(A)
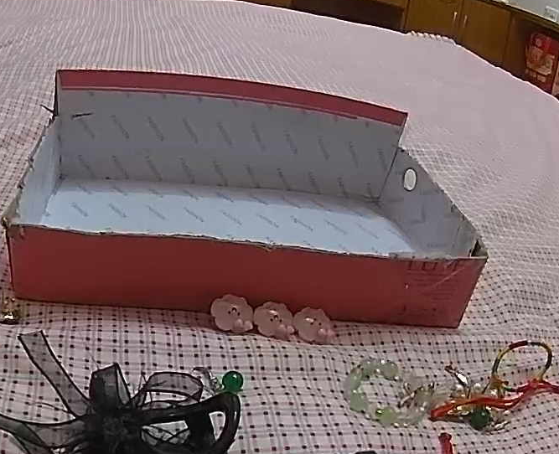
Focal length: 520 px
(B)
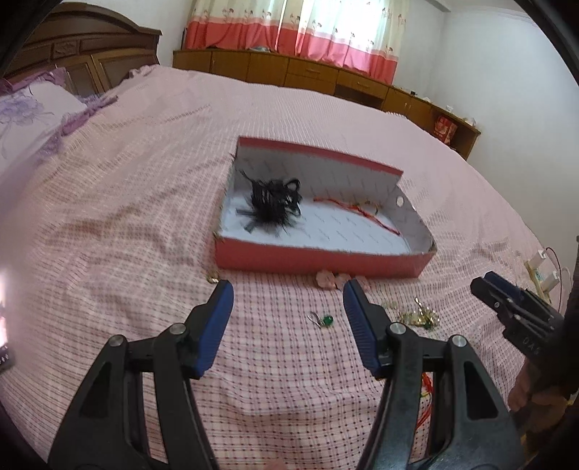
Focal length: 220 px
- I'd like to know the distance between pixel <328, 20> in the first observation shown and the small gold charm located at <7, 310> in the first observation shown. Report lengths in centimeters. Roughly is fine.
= 127
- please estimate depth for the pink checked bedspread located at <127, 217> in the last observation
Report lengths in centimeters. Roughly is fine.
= 23
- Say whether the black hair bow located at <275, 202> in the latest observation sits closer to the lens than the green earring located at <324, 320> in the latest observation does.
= nope
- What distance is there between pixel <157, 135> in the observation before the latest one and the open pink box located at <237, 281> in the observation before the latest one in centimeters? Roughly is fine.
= 17
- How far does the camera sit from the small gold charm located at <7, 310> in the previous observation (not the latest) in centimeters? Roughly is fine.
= 23
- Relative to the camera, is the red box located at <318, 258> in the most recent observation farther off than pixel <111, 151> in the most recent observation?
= nope
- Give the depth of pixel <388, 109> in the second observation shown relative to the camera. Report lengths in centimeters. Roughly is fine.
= 201
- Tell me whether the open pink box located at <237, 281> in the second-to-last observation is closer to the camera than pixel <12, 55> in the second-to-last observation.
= yep
